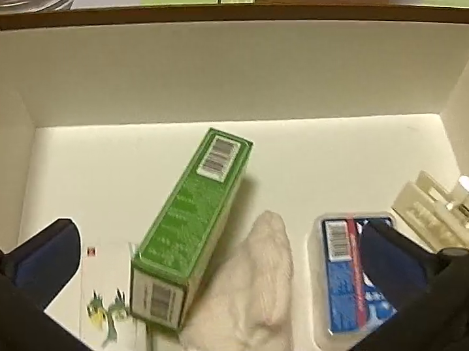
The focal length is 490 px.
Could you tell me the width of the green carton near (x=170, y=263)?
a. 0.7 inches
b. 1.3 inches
b
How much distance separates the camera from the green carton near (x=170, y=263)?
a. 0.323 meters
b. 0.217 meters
b
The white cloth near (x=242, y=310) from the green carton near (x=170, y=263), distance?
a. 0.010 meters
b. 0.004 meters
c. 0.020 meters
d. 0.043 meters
d
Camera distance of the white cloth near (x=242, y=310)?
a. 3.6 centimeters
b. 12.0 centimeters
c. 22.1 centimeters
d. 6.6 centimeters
c
